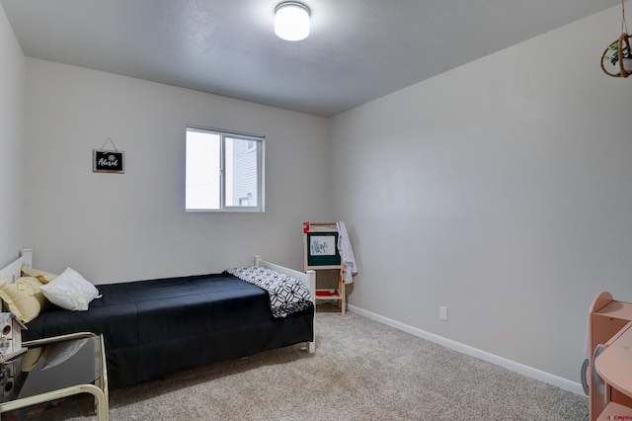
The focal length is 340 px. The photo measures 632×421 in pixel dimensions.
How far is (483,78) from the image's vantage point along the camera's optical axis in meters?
2.81

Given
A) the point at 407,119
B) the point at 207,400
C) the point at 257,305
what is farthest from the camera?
the point at 407,119

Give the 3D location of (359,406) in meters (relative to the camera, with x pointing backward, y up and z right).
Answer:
(-2.11, -1.21, 0.27)

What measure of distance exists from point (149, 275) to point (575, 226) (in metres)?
3.52

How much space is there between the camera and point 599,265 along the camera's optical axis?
217cm

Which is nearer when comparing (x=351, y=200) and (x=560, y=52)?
(x=560, y=52)

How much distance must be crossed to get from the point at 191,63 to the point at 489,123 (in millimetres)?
2531

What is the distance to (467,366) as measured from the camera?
266cm

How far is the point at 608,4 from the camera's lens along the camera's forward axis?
2.08 m

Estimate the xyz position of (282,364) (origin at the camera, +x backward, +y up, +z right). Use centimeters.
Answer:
(-272, -123, -26)

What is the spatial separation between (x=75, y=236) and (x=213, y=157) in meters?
1.49

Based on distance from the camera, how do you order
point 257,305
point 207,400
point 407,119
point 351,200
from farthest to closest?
point 351,200 → point 407,119 → point 257,305 → point 207,400

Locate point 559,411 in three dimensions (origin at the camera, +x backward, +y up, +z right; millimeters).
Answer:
(-2043, -1203, 1457)

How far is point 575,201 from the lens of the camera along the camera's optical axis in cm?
229

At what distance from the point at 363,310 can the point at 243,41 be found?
3039mm

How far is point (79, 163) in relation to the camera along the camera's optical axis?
298 centimetres

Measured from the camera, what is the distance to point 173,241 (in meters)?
3.42

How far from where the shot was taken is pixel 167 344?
2.31 metres

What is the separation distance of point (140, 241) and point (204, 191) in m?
0.82

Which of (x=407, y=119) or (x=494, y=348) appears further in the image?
(x=407, y=119)

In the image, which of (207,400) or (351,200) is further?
(351,200)

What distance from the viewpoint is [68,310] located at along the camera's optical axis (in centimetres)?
218

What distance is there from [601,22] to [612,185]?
103 cm
